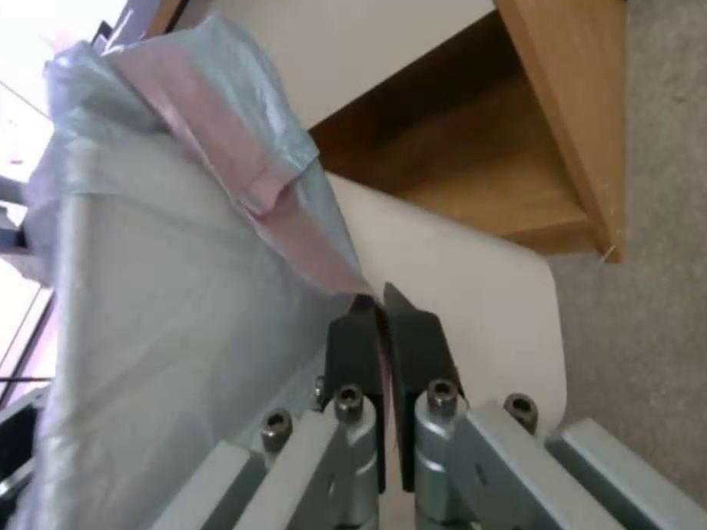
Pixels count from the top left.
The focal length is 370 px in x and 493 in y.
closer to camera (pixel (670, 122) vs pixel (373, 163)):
pixel (670, 122)
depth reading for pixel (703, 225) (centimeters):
38
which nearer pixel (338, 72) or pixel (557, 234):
pixel (338, 72)
